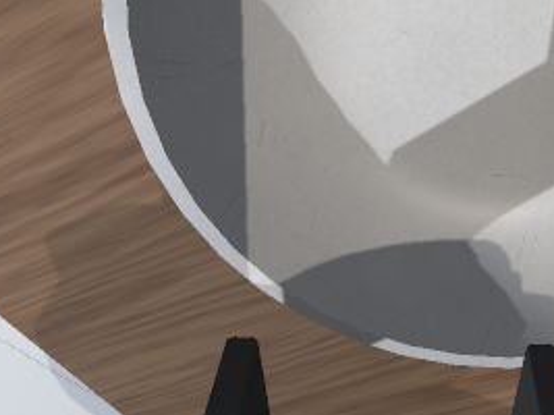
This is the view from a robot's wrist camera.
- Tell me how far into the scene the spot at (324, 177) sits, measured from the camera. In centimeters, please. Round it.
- 11 cm
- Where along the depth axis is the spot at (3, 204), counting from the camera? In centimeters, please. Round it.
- 14 cm
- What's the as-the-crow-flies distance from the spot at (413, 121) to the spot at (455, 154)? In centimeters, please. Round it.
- 1 cm
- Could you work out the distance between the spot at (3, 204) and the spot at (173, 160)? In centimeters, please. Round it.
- 6 cm
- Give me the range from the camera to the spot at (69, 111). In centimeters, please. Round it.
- 13 cm
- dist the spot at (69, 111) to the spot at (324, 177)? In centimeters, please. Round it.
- 5 cm
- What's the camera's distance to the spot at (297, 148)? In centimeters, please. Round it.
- 11 cm
